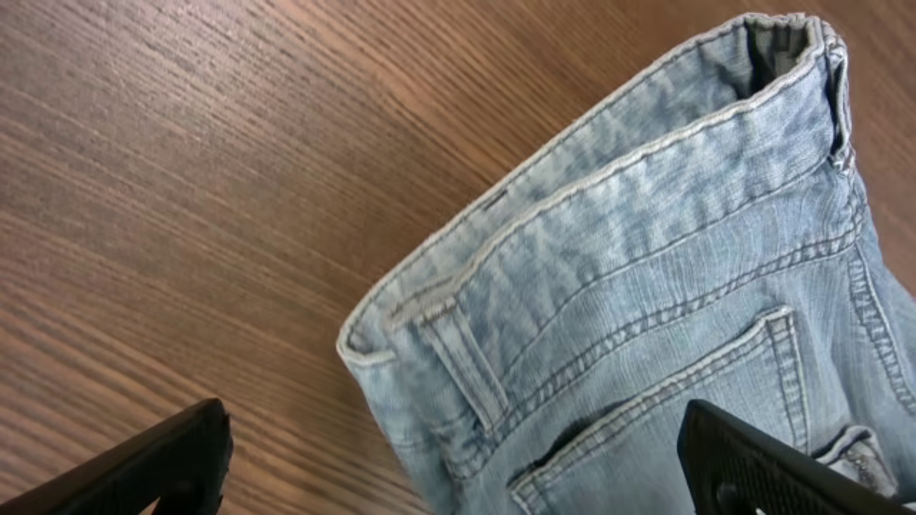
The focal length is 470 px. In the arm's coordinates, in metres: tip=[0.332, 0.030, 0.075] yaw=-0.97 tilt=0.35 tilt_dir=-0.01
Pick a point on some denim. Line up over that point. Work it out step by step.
Denim: pixel (660, 276)
Where the gripper would land: (418, 329)
Offset right in the image ≈ 0.102 m
Offset up in the image ≈ 0.010 m
Image right, in the arm's axes = (cos(yaw), sin(yaw)) = (cos(-0.97), sin(-0.97)) = (0.565, -0.825)
Image up, in the arm's axes = (-sin(yaw), cos(yaw)) = (0.825, 0.565)
Move = offset right × image right + offset up × image up = 0.102 × (0.565, -0.825) + 0.010 × (0.825, 0.565) = (0.066, -0.078) m
New position = tip + move = (0.332, 0.030) + (0.066, -0.078) = (0.398, -0.048) m
Distance to move = √(0.066² + (-0.078)²) = 0.102 m
Lined up before moving (within 0.02 m)? 0.102 ≥ 0.02, so no
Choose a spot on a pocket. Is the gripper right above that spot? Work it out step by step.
Pocket: pixel (611, 472)
Where the gripper would land: (418, 329)
Offset right in the image ≈ 0.085 m
Offset up in the image ≈ -0.074 m
Image right, in the arm's axes = (cos(yaw), sin(yaw)) = (cos(-0.97), sin(-0.97)) = (0.565, -0.825)
Image up, in the arm's axes = (-sin(yaw), cos(yaw)) = (0.825, 0.565)
Move = offset right × image right + offset up × image up = 0.085 × (0.565, -0.825) + (-0.074) × (0.825, 0.565) = (-0.013, -0.112) m
New position = tip + move = (0.332, 0.030) + (-0.013, -0.112) = (0.319, -0.082) m
Distance to move = √((-0.013)² + (-0.112)²) = 0.113 m
Lined up (within 0.02 m)? 0.113 ≥ 0.02, so no
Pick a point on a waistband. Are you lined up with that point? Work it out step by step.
Waistband: pixel (726, 120)
Where the gripper would land: (418, 329)
Offset right in the image ≈ 0.120 m
Offset up in the image ≈ 0.073 m
Image right, in the arm's axes = (cos(yaw), sin(yaw)) = (cos(-0.97), sin(-0.97)) = (0.565, -0.825)
Image up, in the arm's axes = (-sin(yaw), cos(yaw)) = (0.825, 0.565)
Move = offset right × image right + offset up × image up = 0.120 × (0.565, -0.825) + 0.073 × (0.825, 0.565) = (0.128, -0.058) m
New position = tip + move = (0.332, 0.030) + (0.128, -0.058) = (0.460, -0.028) m
Distance to move = √(0.128² + (-0.058)²) = 0.141 m
Lined up (within 0.02 m)? 0.141 ≥ 0.02, so no
